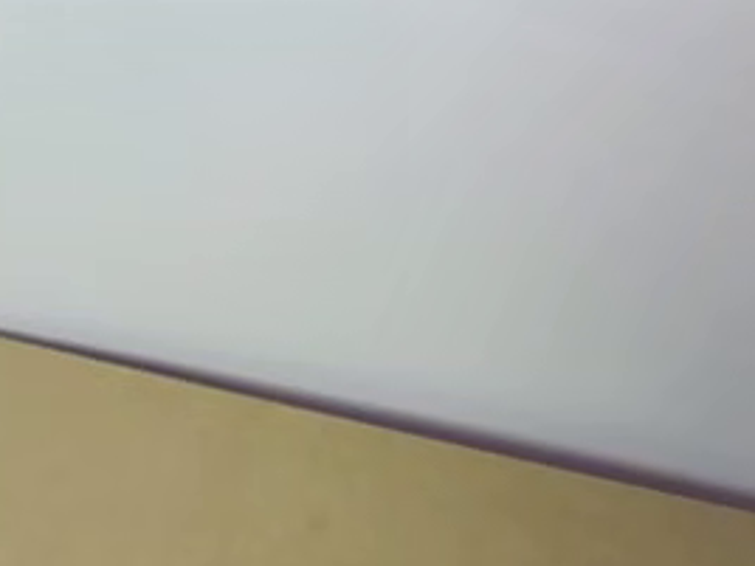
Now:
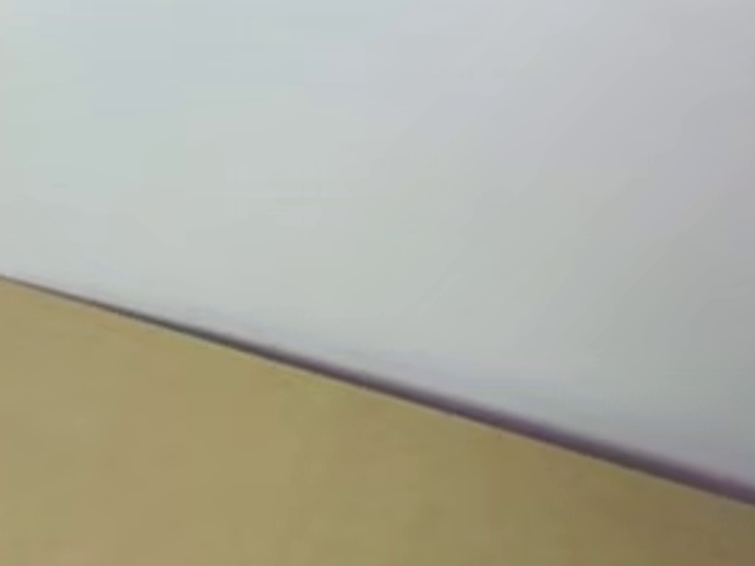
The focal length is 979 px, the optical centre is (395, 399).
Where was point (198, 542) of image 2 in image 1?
[89, 561]
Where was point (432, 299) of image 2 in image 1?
[308, 303]
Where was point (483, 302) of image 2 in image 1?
[359, 303]
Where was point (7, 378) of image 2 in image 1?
out of view
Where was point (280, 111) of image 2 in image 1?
[134, 124]
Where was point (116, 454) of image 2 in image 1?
[5, 477]
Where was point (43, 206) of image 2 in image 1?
out of view
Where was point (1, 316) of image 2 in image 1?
out of view
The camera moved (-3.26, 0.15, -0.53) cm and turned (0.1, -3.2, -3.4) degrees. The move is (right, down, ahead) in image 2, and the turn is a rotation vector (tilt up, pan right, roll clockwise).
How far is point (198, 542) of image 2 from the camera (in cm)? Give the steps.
Same point in image 1: (89, 561)
Lens distortion: too large to triangulate
Estimated depth ≈ 47.6 cm
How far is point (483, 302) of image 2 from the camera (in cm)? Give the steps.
Same point in image 1: (359, 303)
Lens distortion: small
Corrected for the turn = (359, 303) rotated by (-0.1, 3.2, 3.4) degrees = (419, 304)
Parallax in x = 419 - 483 = -64 px
Pixels from centre = 419 - 395 = 24 px
Depth = (focal length · move right - pixels from centre · move ahead) / parallax = (979 · (-3.26) - 24 · (-0.53)) / (-64) = (-3191.54 - (-12.72)) / (-64) = -3178.82 / (-64) = 49.7 cm
